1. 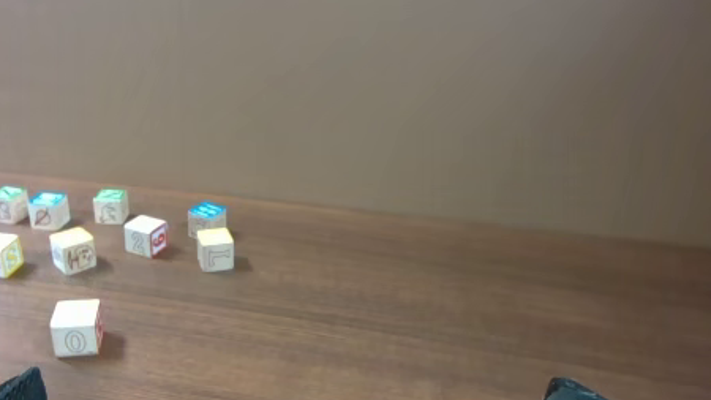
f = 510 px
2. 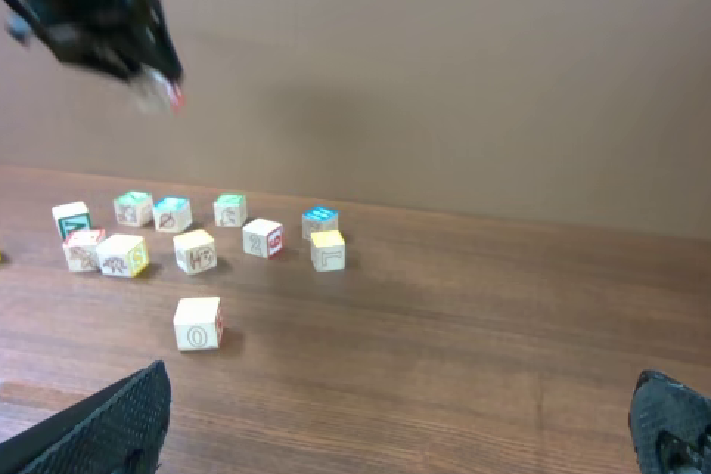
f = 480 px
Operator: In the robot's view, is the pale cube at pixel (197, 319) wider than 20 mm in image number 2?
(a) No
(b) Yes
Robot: b
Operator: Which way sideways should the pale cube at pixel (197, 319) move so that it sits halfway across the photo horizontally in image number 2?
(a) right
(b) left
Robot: a
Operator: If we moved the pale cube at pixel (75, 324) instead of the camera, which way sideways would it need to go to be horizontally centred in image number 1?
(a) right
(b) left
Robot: a
